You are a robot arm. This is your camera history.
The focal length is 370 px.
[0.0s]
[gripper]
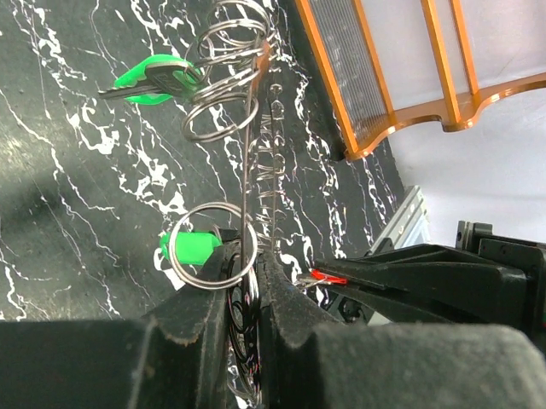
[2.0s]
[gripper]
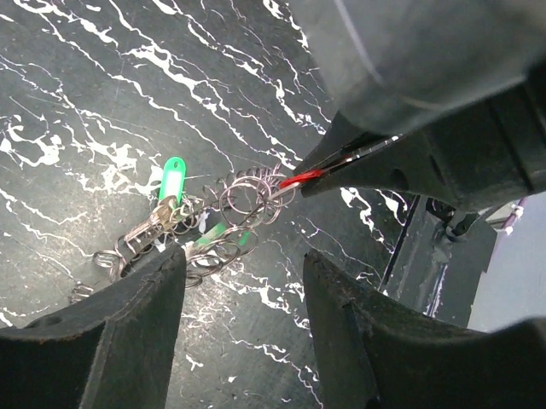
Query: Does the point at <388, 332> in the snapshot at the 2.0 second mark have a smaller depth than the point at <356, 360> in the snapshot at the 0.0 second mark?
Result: Nope.
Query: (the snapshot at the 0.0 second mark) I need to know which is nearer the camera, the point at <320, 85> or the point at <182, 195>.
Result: The point at <182, 195>.
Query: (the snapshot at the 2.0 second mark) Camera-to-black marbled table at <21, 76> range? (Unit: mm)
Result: Around 271 mm.
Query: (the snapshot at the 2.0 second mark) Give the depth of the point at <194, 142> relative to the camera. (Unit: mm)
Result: Around 326 mm.
